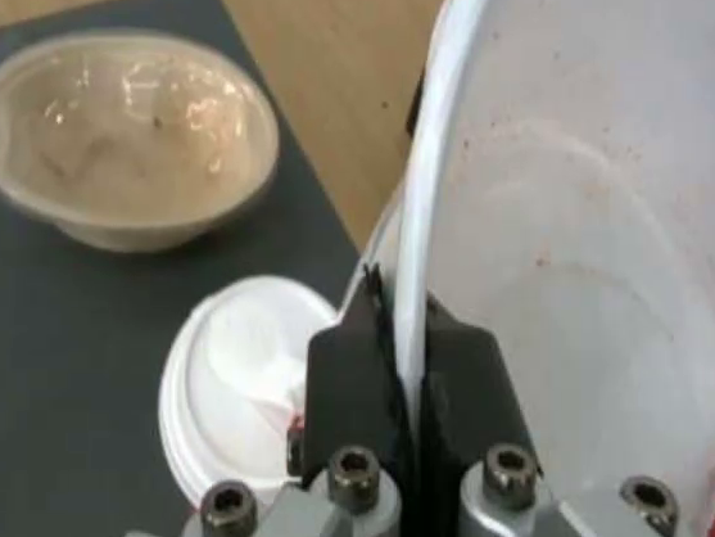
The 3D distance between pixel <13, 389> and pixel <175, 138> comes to 19.4 cm.
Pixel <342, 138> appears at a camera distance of 60.7 cm.
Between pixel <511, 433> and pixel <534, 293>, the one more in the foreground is pixel <511, 433>.
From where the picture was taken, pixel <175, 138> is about 51.7 cm away.
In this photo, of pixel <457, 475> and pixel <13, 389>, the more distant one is pixel <13, 389>.
